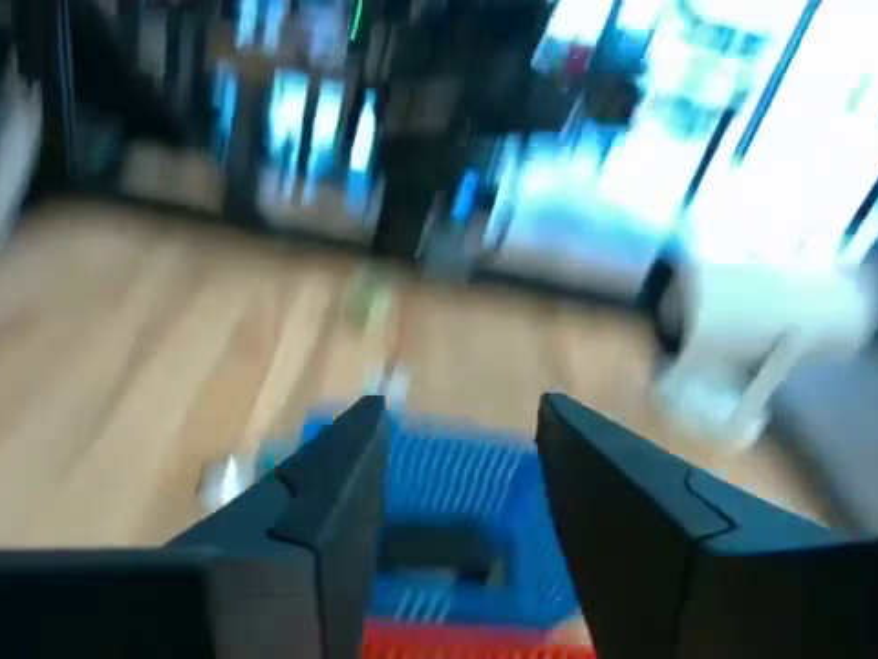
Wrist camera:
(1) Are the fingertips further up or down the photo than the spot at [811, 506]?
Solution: up
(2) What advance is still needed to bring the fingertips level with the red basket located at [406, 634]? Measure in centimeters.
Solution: roughly 9.7 centimeters
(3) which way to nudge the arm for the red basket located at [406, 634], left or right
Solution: left
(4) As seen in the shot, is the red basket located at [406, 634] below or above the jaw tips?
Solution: below
